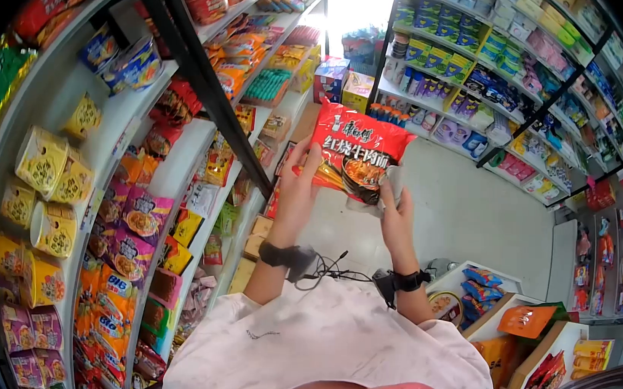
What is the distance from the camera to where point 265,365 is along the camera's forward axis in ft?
0.665

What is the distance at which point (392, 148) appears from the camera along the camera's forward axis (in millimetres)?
362

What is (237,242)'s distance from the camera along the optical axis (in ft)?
3.792

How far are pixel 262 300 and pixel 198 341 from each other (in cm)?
16.9

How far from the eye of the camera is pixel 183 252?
87.9 centimetres

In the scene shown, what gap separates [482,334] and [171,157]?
1.329 m

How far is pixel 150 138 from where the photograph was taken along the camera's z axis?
0.700 metres

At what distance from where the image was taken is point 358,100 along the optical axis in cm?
167.7

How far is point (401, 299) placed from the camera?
39.9 centimetres

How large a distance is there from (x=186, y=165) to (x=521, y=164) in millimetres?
2469

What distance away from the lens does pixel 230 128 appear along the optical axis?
76.8 cm

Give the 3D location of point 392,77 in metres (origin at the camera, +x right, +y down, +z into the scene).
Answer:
(0.600, -0.895, 1.533)

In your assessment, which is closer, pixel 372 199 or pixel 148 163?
pixel 372 199

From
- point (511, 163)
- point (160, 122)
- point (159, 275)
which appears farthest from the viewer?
point (511, 163)

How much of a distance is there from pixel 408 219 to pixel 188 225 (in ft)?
2.872

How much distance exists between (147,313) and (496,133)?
2371mm

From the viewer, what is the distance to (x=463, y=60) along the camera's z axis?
1.026 meters

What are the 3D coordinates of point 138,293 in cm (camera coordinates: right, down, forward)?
(-54.7, 29.9, 53.6)

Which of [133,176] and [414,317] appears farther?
[133,176]

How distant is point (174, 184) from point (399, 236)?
655 mm

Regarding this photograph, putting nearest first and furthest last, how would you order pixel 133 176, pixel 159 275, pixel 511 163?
1. pixel 133 176
2. pixel 159 275
3. pixel 511 163

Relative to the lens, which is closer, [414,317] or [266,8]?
[414,317]

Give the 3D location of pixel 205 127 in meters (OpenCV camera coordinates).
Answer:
(-0.368, -0.239, 0.738)
